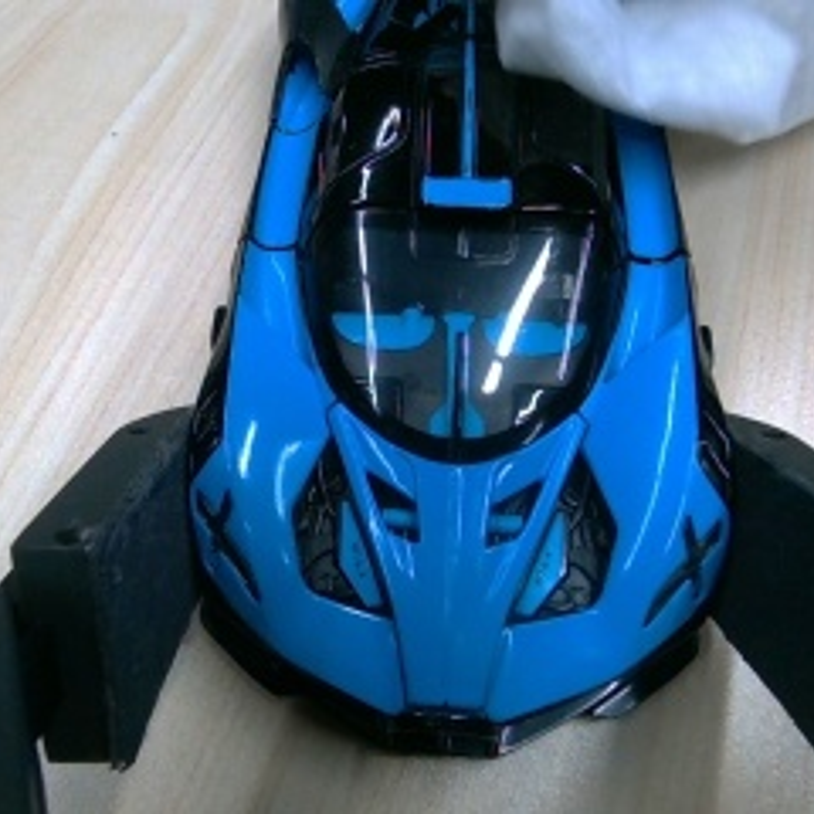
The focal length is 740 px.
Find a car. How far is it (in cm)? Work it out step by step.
Pixel: (456, 486)
Endpoints: (205, 378), (710, 378)
Size in the image = 710 - 205 = 505 px
Physical size ≈ 5.8 cm
Depth = focal length × physical size / size in the image = 740 × 5.8 / 505 = 8.5 cm
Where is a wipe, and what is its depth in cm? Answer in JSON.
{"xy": [730, 69], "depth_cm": 9.9}
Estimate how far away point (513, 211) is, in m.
0.087
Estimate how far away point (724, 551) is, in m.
0.080
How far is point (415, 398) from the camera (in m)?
0.082
